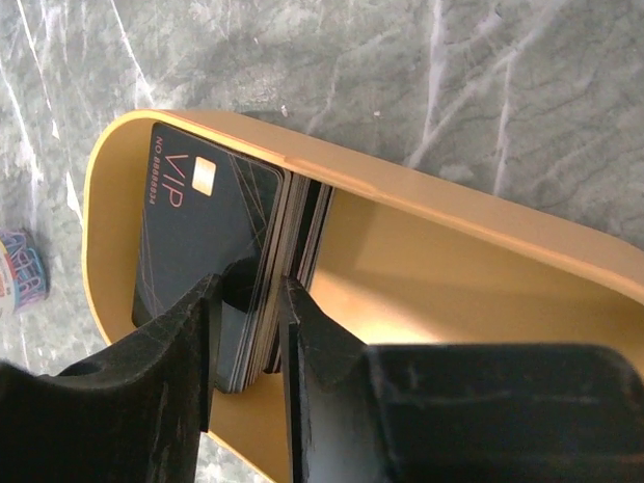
Relative to the gripper, the yellow oval tray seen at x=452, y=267 is on the right.
